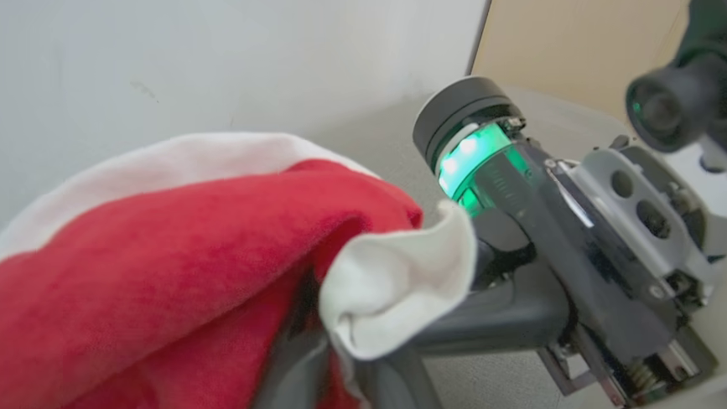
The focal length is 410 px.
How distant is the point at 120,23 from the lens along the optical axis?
50.4 centimetres

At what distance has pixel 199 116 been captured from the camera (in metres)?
0.653

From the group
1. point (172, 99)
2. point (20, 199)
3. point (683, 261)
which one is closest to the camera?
point (683, 261)

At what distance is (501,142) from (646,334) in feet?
0.287

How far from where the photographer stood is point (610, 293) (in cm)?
11.9

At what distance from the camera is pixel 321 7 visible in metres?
0.795

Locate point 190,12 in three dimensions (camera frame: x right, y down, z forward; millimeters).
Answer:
(-241, -270, 581)

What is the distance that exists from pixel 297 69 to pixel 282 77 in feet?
0.133

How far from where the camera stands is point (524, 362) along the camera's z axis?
435 millimetres

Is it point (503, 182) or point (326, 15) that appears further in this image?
point (326, 15)

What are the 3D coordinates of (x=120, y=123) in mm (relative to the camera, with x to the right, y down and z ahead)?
(-331, -112, 547)

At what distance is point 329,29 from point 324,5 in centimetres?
4.7

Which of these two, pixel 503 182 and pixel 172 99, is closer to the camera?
pixel 503 182

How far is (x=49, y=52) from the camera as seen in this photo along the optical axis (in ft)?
1.470

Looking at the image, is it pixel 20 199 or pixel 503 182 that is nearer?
pixel 503 182

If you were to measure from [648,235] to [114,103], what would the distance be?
23.56 inches

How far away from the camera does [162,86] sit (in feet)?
1.905

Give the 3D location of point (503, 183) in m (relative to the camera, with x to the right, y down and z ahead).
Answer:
(0.052, -0.008, 0.158)

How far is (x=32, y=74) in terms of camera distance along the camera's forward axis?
17.29 inches

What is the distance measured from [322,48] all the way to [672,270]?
819mm

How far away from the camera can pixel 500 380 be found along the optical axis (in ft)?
1.466

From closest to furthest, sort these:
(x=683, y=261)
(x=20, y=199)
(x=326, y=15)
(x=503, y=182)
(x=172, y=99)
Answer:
(x=683, y=261) → (x=503, y=182) → (x=20, y=199) → (x=172, y=99) → (x=326, y=15)

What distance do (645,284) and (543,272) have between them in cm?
2.7
